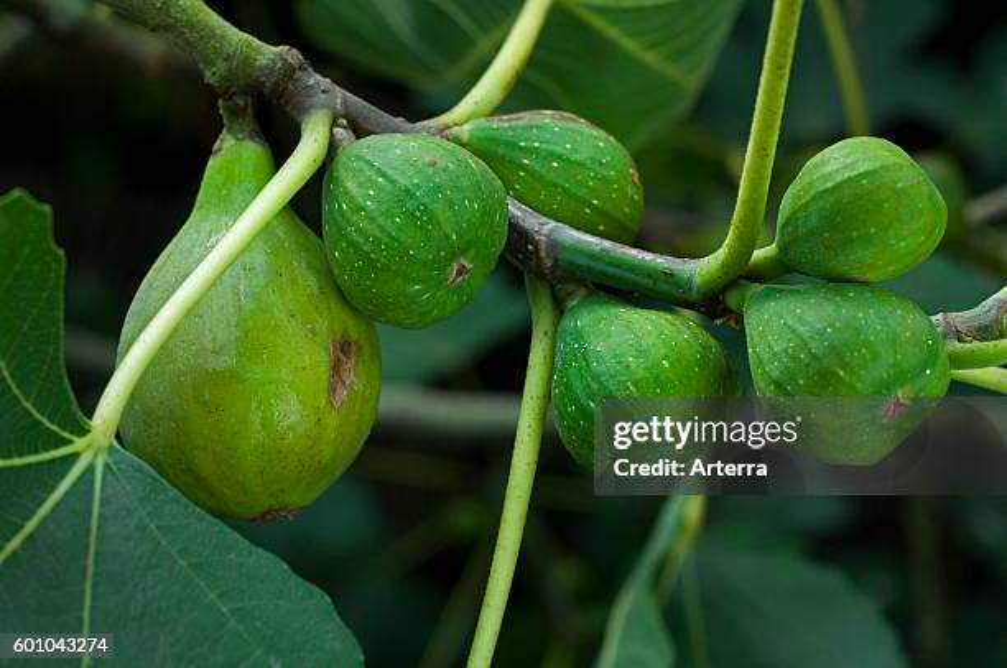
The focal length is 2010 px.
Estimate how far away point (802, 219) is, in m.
0.366
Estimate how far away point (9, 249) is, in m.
0.374
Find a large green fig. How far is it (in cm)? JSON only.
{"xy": [250, 361], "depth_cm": 38.6}
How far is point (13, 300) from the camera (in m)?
0.377
